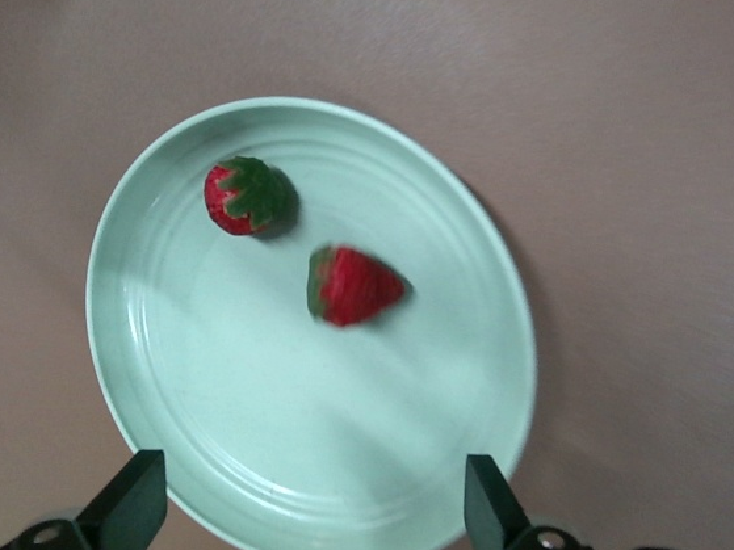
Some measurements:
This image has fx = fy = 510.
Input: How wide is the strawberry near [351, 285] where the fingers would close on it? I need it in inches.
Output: 1.1 in
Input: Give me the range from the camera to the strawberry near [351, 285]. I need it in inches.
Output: 7.3 in
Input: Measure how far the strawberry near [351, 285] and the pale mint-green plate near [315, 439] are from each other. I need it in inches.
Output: 3.5 in
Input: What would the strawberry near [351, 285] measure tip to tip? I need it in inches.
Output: 1.5 in
